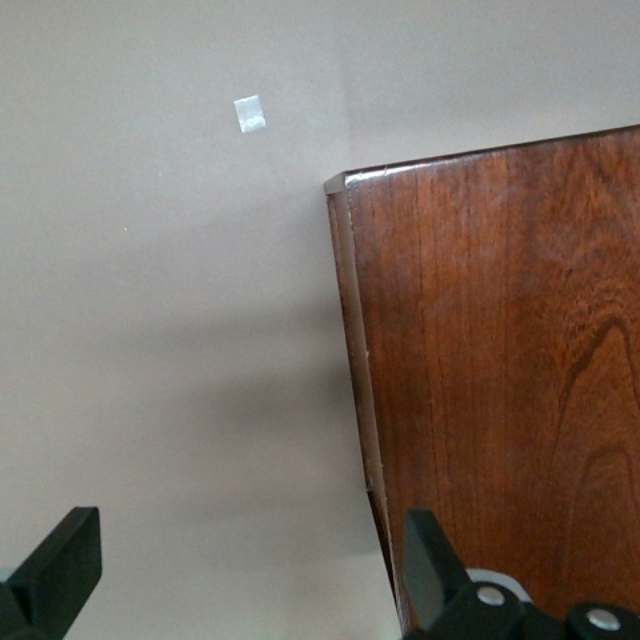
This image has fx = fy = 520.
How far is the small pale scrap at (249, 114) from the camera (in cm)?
45.9
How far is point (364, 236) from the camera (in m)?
0.31
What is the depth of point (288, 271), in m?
0.53
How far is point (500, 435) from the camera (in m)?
0.34
